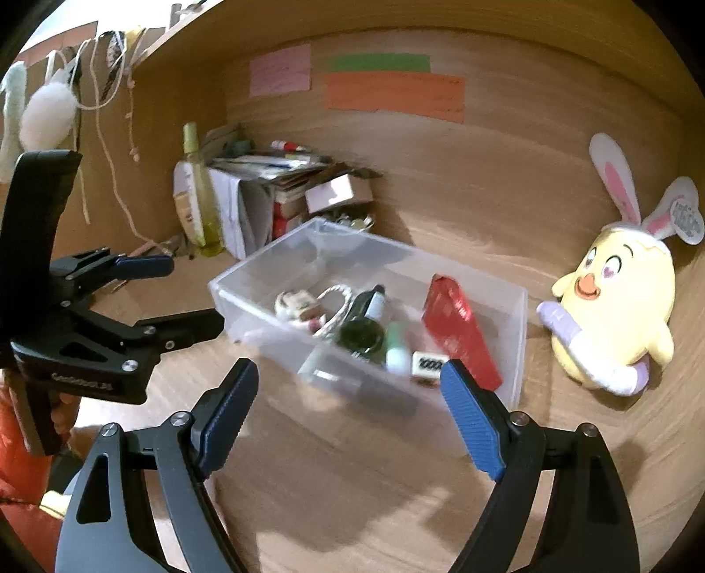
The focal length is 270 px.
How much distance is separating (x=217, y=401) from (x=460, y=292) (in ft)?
0.773

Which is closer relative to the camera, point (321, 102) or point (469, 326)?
point (469, 326)

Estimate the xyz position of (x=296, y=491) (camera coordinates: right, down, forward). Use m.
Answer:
(-0.037, 0.146, 0.158)

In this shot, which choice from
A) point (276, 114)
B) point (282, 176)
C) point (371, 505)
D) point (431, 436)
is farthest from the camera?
point (276, 114)

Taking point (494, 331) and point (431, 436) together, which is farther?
point (494, 331)

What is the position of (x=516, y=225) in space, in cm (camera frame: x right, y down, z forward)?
(22.5, -9.0, 30.5)

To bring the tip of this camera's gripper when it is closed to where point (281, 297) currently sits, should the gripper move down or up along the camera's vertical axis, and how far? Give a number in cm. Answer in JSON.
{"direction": "up", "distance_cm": 3.1}

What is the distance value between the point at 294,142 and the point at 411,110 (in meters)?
0.217

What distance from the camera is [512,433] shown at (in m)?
0.064

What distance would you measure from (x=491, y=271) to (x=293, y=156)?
346 mm

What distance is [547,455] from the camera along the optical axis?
2.15 inches

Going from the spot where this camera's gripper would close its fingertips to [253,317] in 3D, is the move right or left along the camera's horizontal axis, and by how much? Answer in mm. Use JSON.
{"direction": "left", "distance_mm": 77}

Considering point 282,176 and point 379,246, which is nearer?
point 379,246

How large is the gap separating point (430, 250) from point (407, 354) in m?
0.208

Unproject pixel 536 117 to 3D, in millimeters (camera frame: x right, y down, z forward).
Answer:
(225, -210, 214)

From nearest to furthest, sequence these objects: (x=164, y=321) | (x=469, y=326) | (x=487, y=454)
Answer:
(x=487, y=454), (x=164, y=321), (x=469, y=326)

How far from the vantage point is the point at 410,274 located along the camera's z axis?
297mm

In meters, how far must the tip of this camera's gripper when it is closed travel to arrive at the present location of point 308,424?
0.110

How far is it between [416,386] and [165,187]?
1.758 feet

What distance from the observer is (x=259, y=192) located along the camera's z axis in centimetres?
34.3

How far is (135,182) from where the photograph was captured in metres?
0.348

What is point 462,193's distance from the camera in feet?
1.073

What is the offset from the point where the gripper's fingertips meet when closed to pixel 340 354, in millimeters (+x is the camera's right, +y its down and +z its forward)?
(-6, 4, 44)

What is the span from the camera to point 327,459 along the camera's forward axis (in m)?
0.181

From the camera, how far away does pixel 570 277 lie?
0.898 feet

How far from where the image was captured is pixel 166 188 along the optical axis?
1.354 feet

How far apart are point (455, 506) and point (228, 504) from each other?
17.0 cm
